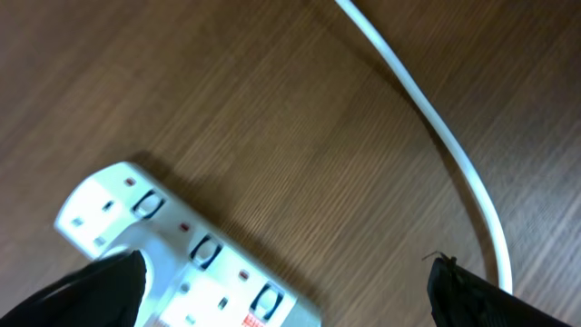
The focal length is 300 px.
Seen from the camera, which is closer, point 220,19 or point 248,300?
point 248,300

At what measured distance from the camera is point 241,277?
203mm

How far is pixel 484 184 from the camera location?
218 millimetres

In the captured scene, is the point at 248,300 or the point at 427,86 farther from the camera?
the point at 427,86

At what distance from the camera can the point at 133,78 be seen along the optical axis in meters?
0.25

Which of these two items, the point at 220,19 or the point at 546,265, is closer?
the point at 546,265

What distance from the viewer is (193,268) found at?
20.1 centimetres

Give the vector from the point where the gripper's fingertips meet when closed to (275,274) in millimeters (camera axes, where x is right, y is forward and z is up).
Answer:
(-9, 127, -49)

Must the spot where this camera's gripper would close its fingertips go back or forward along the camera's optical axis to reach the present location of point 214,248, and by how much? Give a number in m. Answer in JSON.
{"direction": "forward", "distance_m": 0.113}

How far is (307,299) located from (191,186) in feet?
0.41

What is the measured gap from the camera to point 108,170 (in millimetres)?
221

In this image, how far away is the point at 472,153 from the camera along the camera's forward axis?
0.728ft

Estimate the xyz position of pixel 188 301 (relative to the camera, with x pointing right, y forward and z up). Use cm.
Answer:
(-6.7, 19.8, -9.4)

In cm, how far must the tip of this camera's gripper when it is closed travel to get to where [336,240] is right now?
13.4

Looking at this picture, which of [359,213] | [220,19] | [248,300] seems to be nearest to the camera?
[248,300]

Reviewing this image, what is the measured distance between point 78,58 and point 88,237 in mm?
159

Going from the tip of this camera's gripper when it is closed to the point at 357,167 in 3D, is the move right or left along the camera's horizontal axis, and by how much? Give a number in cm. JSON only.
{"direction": "right", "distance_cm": 5.4}

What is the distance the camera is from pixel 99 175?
0.715 ft

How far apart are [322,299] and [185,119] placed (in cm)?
17.8

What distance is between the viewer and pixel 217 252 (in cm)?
20.7

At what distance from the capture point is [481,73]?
230mm

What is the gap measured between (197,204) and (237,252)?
0.05 meters

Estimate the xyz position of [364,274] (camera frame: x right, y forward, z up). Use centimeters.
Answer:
(5.7, 21.7, -8.3)

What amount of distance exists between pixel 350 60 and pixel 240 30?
0.10m

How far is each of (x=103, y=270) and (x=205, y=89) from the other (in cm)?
19.3

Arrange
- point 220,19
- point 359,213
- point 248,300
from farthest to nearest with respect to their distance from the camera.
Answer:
point 220,19
point 359,213
point 248,300

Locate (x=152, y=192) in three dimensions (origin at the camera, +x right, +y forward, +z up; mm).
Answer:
(-100, 218, -22)
